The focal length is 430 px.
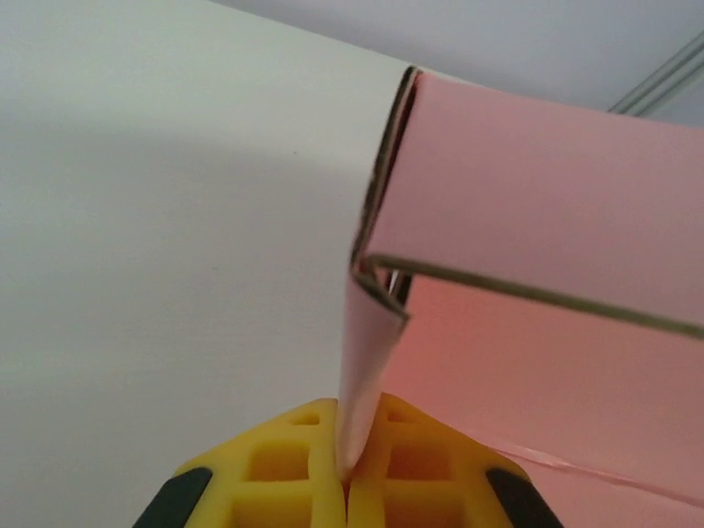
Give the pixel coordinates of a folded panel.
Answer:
(528, 208)

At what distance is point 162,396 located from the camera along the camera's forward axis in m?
0.215

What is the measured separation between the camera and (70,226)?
234 millimetres

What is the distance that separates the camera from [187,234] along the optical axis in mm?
264

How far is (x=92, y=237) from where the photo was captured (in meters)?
0.237

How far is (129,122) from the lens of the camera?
0.284 meters

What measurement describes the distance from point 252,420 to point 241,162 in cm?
18.0

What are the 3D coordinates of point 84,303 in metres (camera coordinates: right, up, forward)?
(-0.135, -0.020, 0.219)

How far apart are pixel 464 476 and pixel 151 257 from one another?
0.749ft

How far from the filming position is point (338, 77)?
42.0cm

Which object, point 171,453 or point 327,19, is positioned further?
point 327,19

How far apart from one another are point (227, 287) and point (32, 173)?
4.88 inches

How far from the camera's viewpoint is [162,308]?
0.774ft

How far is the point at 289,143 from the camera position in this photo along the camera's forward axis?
0.344m

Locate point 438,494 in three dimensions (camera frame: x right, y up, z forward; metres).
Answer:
(0.012, -0.031, 0.059)

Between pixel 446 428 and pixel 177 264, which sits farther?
pixel 177 264

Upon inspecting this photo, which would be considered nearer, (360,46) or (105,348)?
(105,348)

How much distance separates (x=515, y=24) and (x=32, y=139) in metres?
0.514
